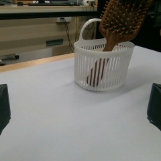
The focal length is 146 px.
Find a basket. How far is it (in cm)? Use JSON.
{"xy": [108, 72], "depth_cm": 29.4}
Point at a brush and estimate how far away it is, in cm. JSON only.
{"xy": [118, 20], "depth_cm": 29.2}
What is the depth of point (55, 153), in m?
0.188
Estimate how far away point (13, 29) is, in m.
1.323
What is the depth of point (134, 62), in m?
0.485
